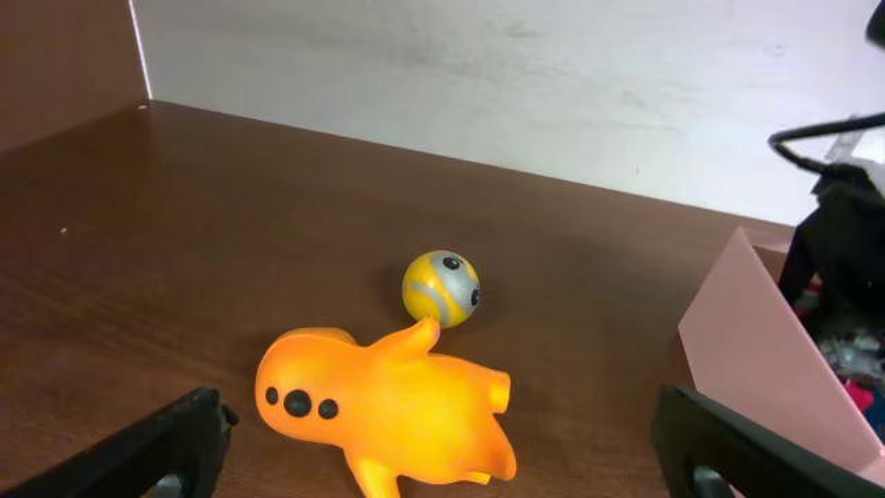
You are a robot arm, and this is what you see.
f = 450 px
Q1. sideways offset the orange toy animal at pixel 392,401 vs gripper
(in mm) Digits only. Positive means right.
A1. -25

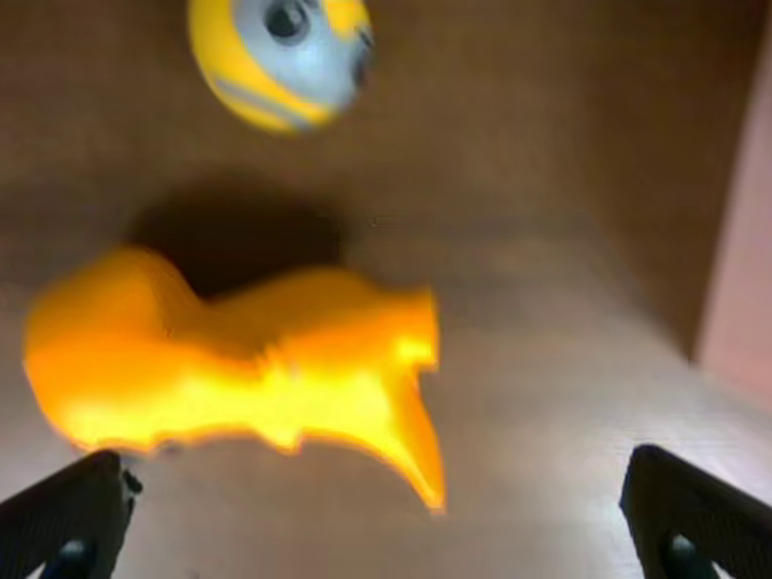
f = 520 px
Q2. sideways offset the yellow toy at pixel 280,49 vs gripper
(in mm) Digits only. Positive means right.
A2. -29

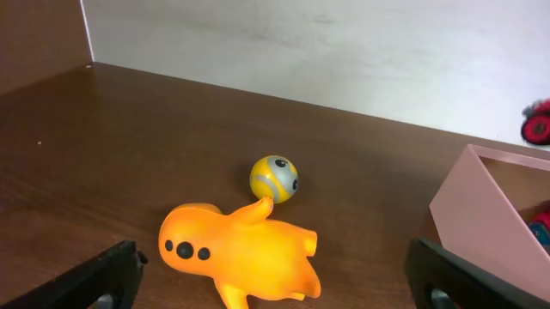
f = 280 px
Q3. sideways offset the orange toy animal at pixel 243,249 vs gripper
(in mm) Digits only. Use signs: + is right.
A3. -25

